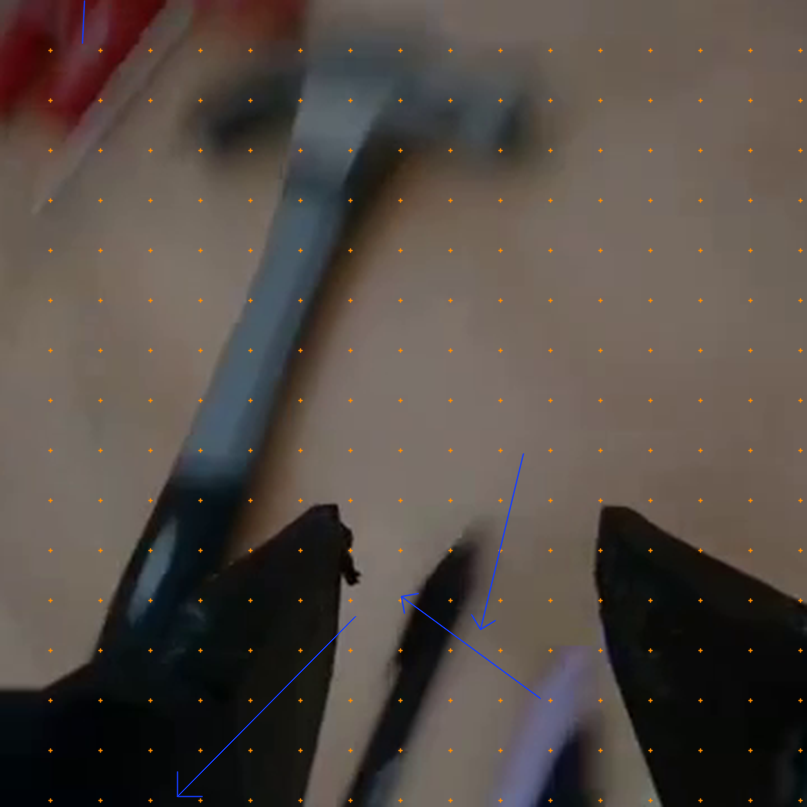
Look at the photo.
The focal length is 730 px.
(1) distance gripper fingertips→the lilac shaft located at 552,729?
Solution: 0.098 meters
